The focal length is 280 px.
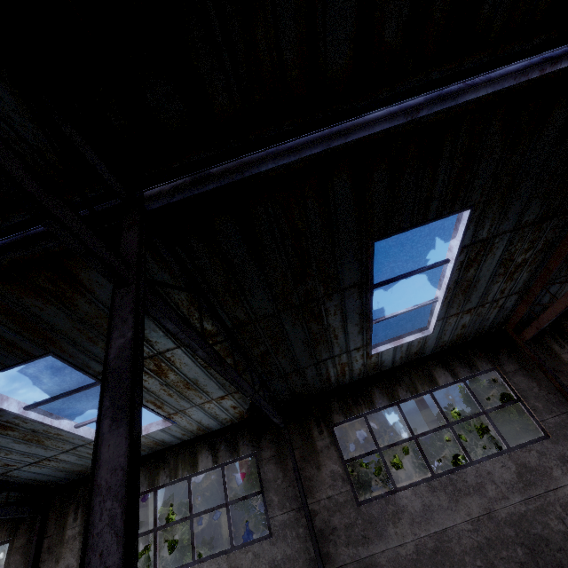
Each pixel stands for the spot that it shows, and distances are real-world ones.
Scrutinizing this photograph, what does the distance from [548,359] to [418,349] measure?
12.9 ft

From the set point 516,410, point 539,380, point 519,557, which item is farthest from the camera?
point 516,410

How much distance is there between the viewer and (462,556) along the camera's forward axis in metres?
6.76

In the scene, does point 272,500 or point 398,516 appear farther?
point 272,500

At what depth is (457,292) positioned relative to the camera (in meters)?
7.16

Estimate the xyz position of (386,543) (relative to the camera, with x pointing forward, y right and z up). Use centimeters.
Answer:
(712, 257, -651)

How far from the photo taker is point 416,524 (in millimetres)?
7215

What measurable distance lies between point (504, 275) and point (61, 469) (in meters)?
13.7

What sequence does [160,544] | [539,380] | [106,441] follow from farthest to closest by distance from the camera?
[160,544]
[539,380]
[106,441]

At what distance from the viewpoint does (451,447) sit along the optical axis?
23703mm

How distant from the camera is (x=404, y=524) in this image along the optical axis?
7.27 meters

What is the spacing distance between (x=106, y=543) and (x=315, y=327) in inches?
213

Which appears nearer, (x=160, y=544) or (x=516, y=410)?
(x=160, y=544)

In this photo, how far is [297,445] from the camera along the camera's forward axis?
28.6ft

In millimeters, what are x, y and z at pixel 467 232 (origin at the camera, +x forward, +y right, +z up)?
(5648, 3645, 1015)

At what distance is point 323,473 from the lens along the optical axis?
8.20m

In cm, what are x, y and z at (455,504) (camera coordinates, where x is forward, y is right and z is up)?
(729, 441, -566)

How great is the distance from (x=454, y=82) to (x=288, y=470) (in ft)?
31.5

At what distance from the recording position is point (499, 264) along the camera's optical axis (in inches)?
265

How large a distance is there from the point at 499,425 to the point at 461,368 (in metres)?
23.0

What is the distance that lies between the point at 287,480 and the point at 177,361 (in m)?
5.11

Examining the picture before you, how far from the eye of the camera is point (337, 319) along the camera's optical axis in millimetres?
6664

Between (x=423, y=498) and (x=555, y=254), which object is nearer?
(x=555, y=254)
